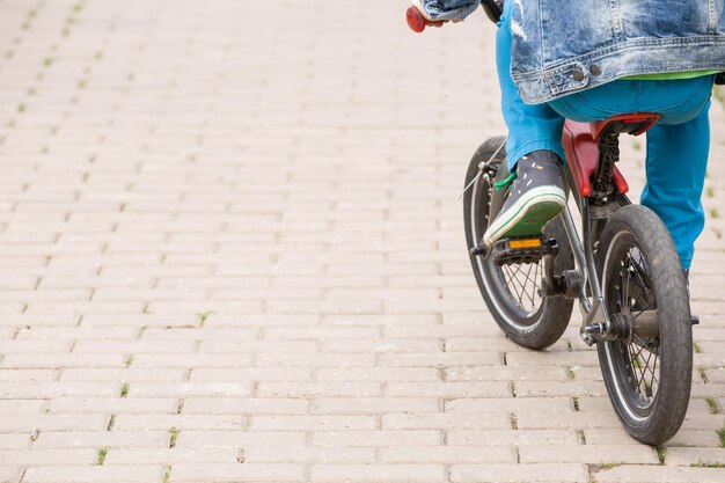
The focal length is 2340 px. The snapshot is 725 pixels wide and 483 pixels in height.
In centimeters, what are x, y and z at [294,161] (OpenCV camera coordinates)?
(-36, -42, 1240)

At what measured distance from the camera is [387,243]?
10.7 meters

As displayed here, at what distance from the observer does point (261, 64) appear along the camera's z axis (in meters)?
15.1

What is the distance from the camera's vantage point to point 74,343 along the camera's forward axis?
8.94 meters

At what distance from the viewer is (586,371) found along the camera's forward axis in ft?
27.7

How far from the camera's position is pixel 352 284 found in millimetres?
9909

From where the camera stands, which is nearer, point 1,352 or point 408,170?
point 1,352

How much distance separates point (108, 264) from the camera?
10.3m

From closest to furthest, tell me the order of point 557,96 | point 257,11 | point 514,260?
point 557,96, point 514,260, point 257,11

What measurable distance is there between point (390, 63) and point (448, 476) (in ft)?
26.7

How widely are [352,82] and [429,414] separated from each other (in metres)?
6.77

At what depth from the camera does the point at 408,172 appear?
12141 mm

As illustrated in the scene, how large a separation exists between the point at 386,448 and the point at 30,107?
6.86 metres

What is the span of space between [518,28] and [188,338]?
265 centimetres

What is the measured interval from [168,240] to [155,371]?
2266 millimetres

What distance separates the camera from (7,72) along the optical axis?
48.6 ft

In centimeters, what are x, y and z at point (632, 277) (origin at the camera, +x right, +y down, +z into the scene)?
(84, 11, 730)

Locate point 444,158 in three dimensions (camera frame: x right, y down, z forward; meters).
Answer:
(0.43, -0.44, 12.45)

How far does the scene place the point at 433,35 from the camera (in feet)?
52.9

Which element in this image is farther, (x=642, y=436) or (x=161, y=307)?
(x=161, y=307)

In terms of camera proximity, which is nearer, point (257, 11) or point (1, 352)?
point (1, 352)

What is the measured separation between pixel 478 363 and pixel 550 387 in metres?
0.46

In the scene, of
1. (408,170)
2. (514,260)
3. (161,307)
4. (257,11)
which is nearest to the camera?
(514,260)
